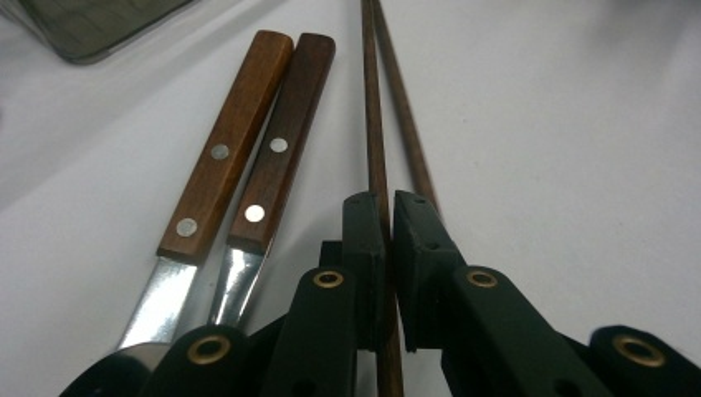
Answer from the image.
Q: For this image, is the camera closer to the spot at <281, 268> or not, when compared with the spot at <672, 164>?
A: yep
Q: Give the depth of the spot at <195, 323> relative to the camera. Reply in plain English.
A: Approximately 102 millimeters.
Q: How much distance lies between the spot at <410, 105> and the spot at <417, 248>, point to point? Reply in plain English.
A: Close to 92 millimeters.
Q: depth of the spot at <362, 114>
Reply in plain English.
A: It's roughly 148 millimeters from the lens.
